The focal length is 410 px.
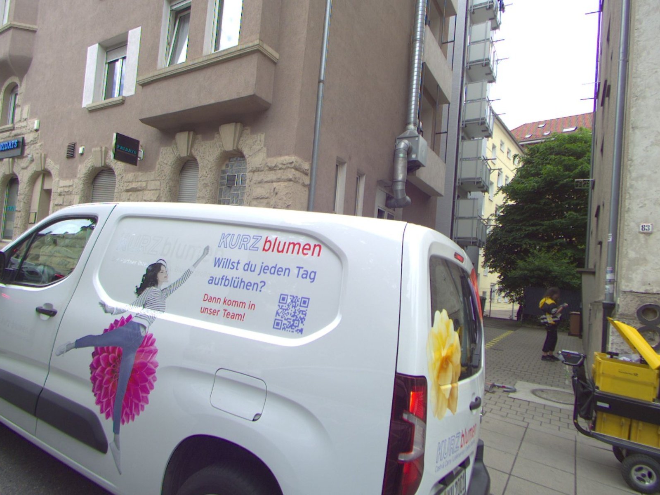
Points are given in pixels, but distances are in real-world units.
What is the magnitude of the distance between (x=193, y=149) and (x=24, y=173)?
27.3ft

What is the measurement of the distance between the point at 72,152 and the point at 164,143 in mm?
4271

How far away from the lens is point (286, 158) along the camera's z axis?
25.3ft

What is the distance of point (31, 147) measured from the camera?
13.3 metres

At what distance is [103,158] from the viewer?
36.0 feet

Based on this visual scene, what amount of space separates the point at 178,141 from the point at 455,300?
8.94m

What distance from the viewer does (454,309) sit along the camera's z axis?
1.85m

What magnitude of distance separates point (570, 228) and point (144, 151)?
19.4 meters

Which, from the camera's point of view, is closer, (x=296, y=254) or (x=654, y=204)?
(x=296, y=254)

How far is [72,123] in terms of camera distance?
39.4 ft

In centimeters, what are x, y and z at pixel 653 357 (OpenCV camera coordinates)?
(295, 97, 377)

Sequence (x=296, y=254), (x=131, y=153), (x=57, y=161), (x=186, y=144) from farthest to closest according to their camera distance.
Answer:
(x=57, y=161) → (x=131, y=153) → (x=186, y=144) → (x=296, y=254)

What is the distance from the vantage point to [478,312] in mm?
2112

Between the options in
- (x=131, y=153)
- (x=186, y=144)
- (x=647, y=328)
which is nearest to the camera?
(x=647, y=328)

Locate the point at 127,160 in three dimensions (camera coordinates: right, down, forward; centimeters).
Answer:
(-497, -205, 988)

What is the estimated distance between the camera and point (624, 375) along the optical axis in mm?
3822

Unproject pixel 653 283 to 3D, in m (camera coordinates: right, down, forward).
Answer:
(3.76, 0.41, 4.84)

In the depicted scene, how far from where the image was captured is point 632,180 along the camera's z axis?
5.01 m

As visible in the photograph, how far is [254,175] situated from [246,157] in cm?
47

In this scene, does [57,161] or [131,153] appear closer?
[131,153]

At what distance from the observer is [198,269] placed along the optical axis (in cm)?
207

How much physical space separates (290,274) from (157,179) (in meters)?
9.05

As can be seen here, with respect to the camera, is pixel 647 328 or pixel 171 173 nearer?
pixel 647 328
